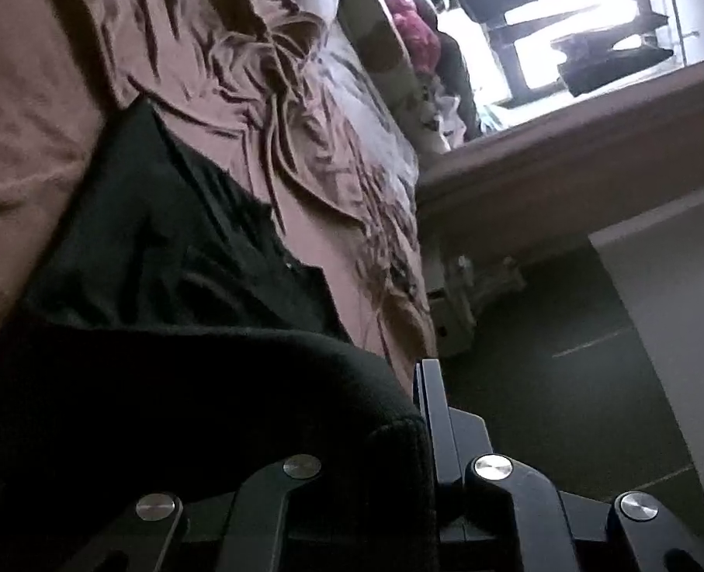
- measured distance point (303, 483) to point (176, 263) (meters): 0.4
- measured distance point (472, 60) to point (469, 112) (meters): 0.6
- measured distance point (459, 59) to point (276, 504) (meters): 2.1
- depth at point (472, 60) (meters): 2.4
- point (506, 338) z-depth (meters): 2.1
- closer to camera (point (303, 483) vs point (176, 263)): point (303, 483)
- distance camera to point (469, 112) (meters): 2.0
- point (459, 59) z distance from camera (meters): 1.9
